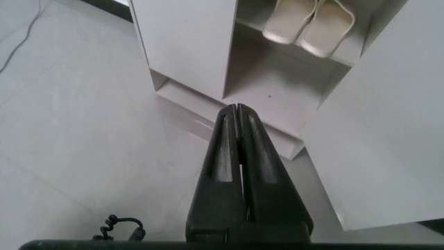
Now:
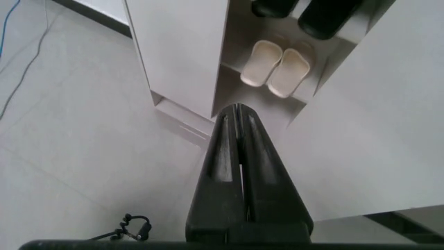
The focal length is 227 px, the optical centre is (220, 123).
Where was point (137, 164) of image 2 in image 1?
[132, 158]
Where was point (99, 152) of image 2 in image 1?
[89, 144]
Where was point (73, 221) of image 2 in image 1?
[52, 228]
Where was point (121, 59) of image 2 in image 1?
[118, 43]
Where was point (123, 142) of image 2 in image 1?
[117, 133]
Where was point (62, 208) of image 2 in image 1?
[40, 211]
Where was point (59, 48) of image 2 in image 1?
[51, 33]
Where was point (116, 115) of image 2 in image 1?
[111, 103]
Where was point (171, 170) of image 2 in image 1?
[173, 165]
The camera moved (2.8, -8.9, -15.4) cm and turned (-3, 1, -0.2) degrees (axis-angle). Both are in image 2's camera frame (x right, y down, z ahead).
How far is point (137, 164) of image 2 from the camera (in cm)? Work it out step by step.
Match in image 1: (132, 158)
Lens distortion: small
With the camera's turn undone = (132, 158) rotated by (3, -1, 0.2) degrees = (128, 146)
Shift in y = 146 - 164 = -18 px
Pixels from centre = 146 - 123 = 23 px
Depth = (focal length * move down - pixels from centre * move ahead) / shift = (227 * (-8.9) - 23 * (-15.4)) / (-18) = (-2020.3 - (-354.2)) / (-18) = -1666.1 / (-18) = 92.6 cm
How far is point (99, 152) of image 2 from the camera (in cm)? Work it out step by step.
Match in image 1: (89, 144)
Lens distortion: small
With the camera's turn undone = (89, 144) rotated by (3, -1, 0.2) degrees = (84, 132)
Shift in y = 132 - 152 = -20 px
Pixels from centre = 132 - 123 = 9 px
Depth = (focal length * move down - pixels from centre * move ahead) / shift = (227 * (-8.9) - 9 * (-15.4)) / (-20) = (-2020.3 - (-138.6)) / (-20) = -1881.7 / (-20) = 94.1 cm
